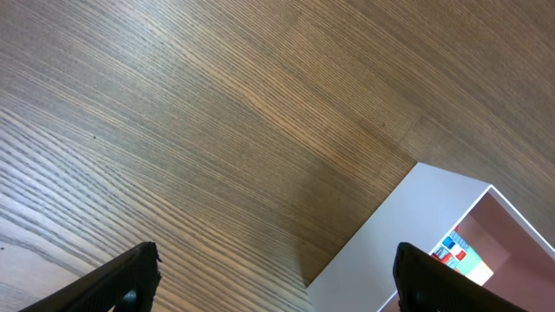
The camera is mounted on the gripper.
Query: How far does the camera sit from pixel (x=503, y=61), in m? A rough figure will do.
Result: 0.30 m from the camera.
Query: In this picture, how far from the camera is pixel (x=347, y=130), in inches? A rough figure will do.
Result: About 11 in.
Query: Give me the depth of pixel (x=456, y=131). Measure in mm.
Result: Looks like 308 mm.
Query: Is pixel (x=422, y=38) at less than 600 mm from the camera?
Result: Yes
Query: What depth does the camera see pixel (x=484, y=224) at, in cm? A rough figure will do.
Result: Pixel (x=484, y=224) sits about 33 cm away.
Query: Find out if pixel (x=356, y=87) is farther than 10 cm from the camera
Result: Yes
